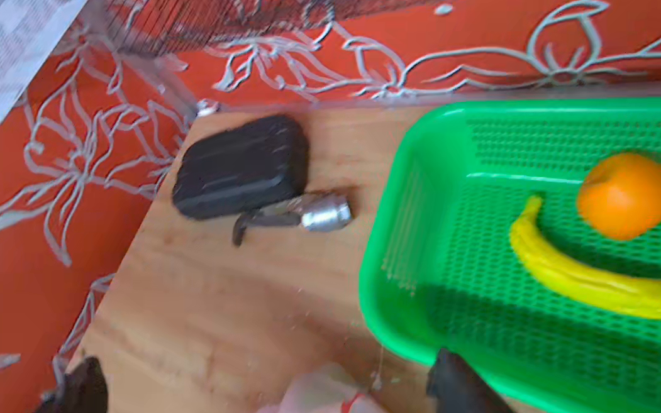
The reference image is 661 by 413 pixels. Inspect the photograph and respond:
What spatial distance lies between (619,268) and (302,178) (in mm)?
397

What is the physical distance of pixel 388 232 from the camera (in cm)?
48.2

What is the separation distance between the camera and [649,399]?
0.41 m

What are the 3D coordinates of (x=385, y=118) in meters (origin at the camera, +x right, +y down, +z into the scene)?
(0.083, -0.134, 0.678)

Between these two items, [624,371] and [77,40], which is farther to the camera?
[77,40]

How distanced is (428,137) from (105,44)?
0.69 metres

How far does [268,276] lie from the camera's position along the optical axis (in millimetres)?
652

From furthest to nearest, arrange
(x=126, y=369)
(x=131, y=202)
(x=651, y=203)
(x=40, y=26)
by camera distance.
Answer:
(x=131, y=202) → (x=126, y=369) → (x=40, y=26) → (x=651, y=203)

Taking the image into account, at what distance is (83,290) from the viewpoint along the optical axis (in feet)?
2.72

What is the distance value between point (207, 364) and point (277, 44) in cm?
47.7

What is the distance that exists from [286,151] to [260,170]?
51mm

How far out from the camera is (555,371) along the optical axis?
0.45m

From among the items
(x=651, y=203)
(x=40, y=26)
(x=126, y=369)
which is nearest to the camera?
(x=651, y=203)

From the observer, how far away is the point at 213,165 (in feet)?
2.38

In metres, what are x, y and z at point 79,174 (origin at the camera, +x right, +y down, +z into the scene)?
(-0.504, -0.059, 0.786)

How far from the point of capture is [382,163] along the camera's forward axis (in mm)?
645

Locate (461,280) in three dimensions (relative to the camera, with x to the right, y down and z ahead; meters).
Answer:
(0.142, 0.073, 0.519)

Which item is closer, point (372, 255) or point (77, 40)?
point (372, 255)

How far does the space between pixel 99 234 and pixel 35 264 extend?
12.6 cm

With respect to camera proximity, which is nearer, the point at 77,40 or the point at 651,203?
the point at 651,203

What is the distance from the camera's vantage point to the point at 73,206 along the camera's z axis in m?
0.79

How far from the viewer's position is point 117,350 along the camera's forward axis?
2.417 ft

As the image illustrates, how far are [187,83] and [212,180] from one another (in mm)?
291
